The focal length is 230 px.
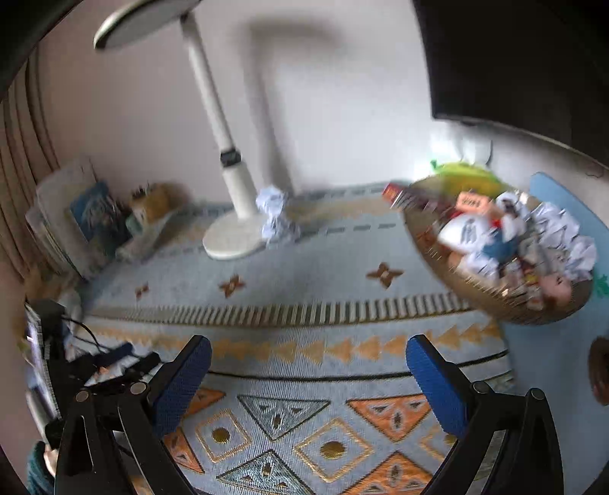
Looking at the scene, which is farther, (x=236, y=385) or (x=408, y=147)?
(x=408, y=147)

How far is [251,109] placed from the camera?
13.84 inches

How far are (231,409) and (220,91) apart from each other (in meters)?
0.491

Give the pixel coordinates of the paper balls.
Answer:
(274, 217)

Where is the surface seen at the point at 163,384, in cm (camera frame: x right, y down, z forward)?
(-5.2, 4.1, 6.6)

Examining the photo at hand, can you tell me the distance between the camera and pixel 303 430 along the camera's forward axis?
159 mm

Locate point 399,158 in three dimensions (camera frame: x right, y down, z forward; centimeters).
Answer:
(17.9, -21.6, 39.6)

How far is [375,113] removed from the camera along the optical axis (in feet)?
1.120

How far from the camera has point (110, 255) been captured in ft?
1.614

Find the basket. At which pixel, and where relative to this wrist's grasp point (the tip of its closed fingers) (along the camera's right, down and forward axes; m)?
(475, 293), offset (0.144, -0.016, 0.035)

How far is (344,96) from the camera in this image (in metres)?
0.327

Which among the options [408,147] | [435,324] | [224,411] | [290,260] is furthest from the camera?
[408,147]

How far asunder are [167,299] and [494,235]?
0.421 meters

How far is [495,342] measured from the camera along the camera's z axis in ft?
0.552

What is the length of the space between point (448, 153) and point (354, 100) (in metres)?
0.200

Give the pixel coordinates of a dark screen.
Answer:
(513, 57)

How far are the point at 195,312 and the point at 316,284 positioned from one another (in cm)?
16.4

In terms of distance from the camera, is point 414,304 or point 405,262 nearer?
point 414,304

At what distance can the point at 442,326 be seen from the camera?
20.1cm

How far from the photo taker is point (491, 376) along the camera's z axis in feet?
0.482
